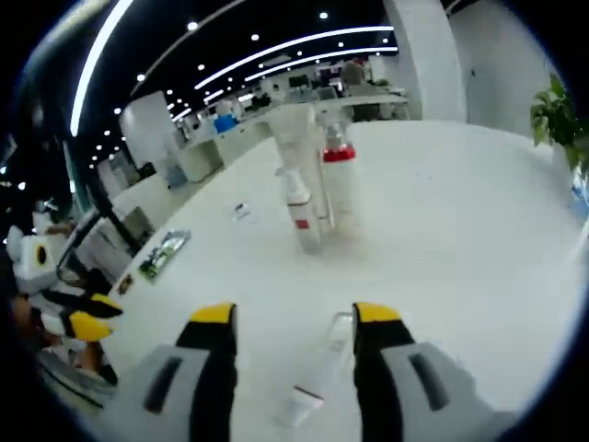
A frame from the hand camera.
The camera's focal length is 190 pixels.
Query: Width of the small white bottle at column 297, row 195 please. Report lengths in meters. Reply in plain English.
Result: To fit around the small white bottle at column 297, row 195, the fingers should spread 0.027 m.
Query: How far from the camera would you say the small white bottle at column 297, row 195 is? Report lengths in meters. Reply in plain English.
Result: In camera coordinates, the small white bottle at column 297, row 195 has a depth of 0.213 m.
